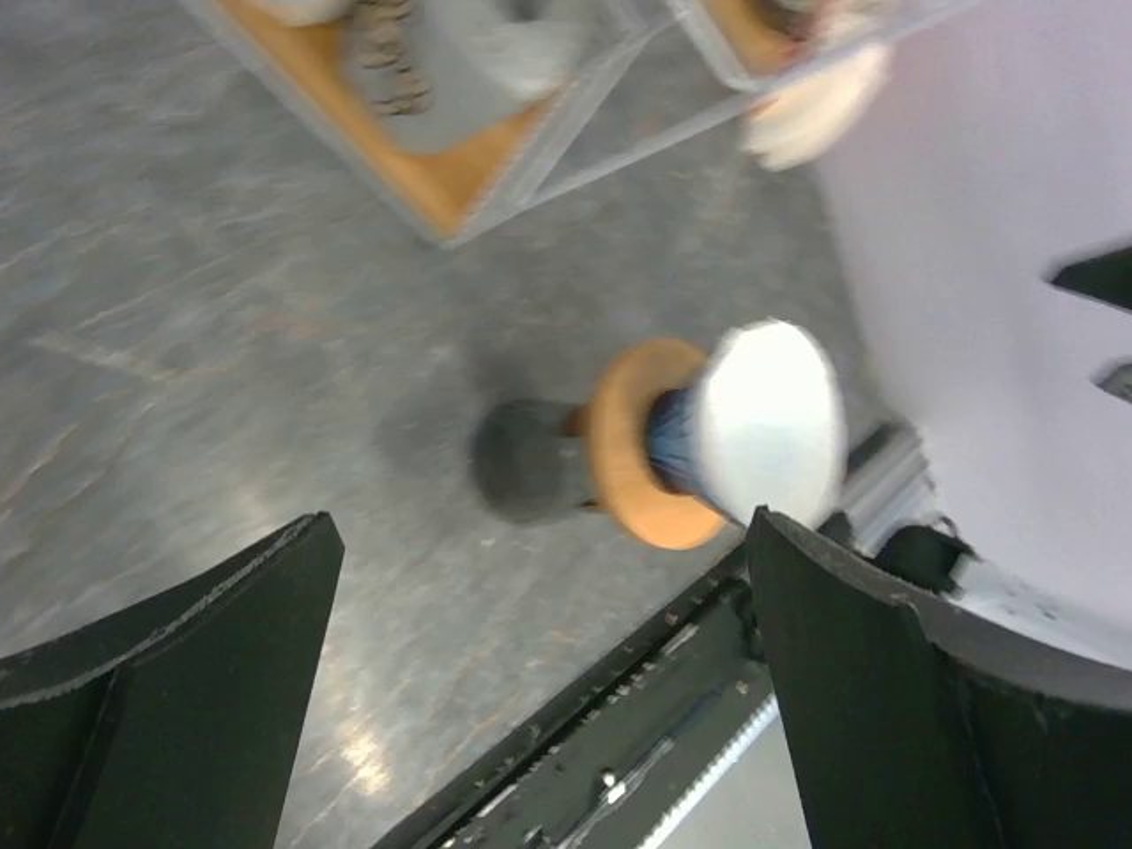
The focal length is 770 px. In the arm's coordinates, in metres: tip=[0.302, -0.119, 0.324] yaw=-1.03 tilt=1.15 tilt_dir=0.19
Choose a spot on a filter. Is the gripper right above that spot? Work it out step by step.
Filter: at (770, 421)
Going straight down, the gripper lands at: (176, 537)
Gap right in the image ~ 0.224 m
Gap up in the image ~ 0.056 m
Image right, in the arm's axes = (cos(yaw), sin(yaw)) = (cos(-1.03), sin(-1.03)) = (0.515, -0.857)
Image up, in the arm's axes = (-sin(yaw), cos(yaw)) = (0.857, 0.515)
Move = gap right * image right + gap up * image up = 0.224 * (0.515, -0.857) + 0.056 * (0.857, 0.515) = (0.163, -0.163) m
Target = tip + move = (0.302, -0.119) + (0.163, -0.163) = (0.465, -0.282) m
Distance to move = sqrt(0.163**2 + (-0.163)**2) = 0.231 m
Lined up (within 0.02 m)? 0.231 >= 0.02, so no
